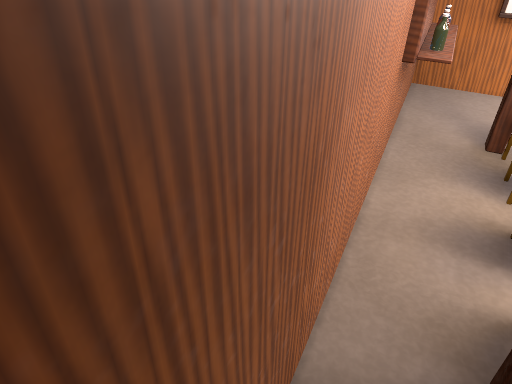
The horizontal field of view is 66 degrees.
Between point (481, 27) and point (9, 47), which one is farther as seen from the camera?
point (481, 27)

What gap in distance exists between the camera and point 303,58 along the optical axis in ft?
2.64

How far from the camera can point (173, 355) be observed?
0.59 metres

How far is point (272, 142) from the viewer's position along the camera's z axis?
2.495 ft

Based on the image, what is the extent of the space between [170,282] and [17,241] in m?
0.26

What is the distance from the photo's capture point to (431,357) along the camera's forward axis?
79.66 inches

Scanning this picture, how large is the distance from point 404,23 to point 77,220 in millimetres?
2661

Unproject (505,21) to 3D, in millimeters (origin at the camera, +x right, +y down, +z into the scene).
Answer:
(3008, -2056, 4747)

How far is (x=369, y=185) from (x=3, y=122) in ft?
10.52

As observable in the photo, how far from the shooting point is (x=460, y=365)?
199.0cm

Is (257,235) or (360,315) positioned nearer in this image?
(257,235)

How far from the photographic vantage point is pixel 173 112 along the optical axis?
0.43 metres

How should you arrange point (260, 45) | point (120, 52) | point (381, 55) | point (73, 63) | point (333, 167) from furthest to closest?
point (381, 55) → point (333, 167) → point (260, 45) → point (120, 52) → point (73, 63)

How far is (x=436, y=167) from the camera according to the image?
3617 millimetres

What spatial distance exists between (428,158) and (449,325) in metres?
1.98

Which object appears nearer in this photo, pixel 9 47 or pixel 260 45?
pixel 9 47

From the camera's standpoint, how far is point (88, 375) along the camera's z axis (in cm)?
41.3

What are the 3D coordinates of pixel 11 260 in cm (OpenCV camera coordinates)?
(-18.1, 5.1, 29.2)

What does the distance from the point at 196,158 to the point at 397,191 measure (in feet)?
9.98

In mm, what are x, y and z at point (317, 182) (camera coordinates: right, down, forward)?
(196, -30, 1257)

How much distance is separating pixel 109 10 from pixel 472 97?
5735 millimetres

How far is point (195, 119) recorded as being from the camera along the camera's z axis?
1.572 ft

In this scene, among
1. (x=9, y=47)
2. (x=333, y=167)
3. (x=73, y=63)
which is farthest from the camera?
(x=333, y=167)
